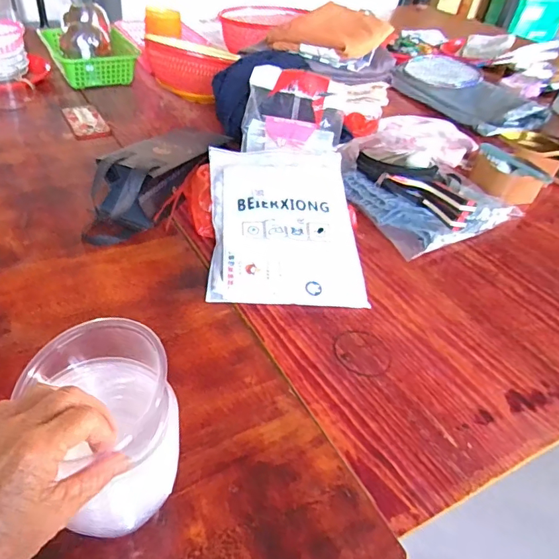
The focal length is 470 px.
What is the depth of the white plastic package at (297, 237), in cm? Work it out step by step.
Edges: (206, 289), (366, 289)
Physical size ≈ 25.3 cm
Size in pixels = 366 − 206 = 160 px
Distance from the camera = focal length × physical size ÷ size in pixels = 470 × 25.3 ÷ 160 = 74.3 cm
